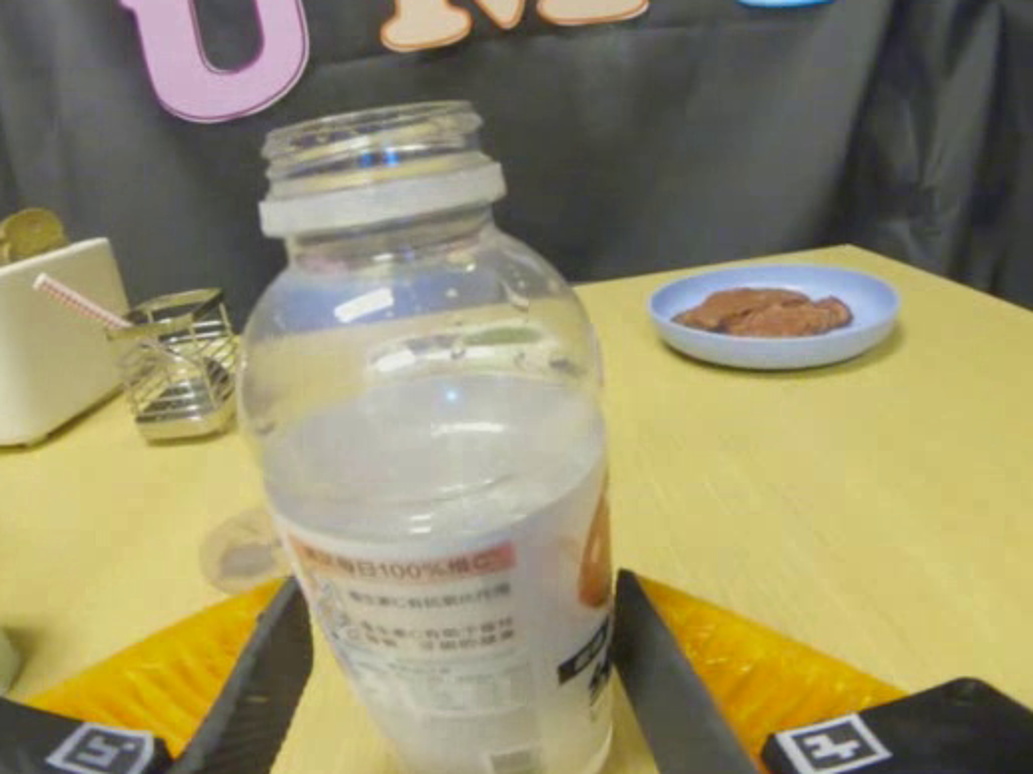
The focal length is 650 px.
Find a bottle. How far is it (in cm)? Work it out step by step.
Pixel: (423, 364)
Endpoints: (259, 469), (604, 452)
Apparent size = √((604 - 259)² + (469 - 452)²) = 345 px
Real size ≈ 5.4 cm
Distance from the camera = focal length · real size / apparent size = 650 · 5.4 / 345 = 10.2 cm
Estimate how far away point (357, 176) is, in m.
0.093
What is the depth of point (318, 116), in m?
0.794
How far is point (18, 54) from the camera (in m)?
0.808
